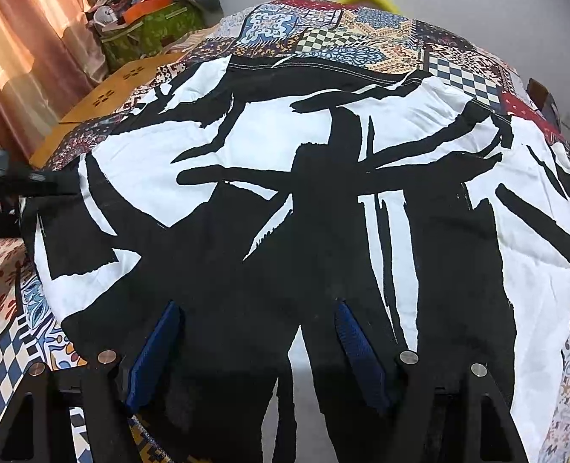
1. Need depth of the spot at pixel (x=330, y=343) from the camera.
4.0 inches or so.
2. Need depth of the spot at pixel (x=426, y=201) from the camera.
5.1 inches or so.
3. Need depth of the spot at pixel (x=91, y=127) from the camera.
12.1 inches or so.
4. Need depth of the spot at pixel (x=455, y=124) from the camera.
5.8 inches or so.
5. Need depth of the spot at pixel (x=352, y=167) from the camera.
5.9 inches or so.
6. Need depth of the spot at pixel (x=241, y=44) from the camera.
18.8 inches or so.
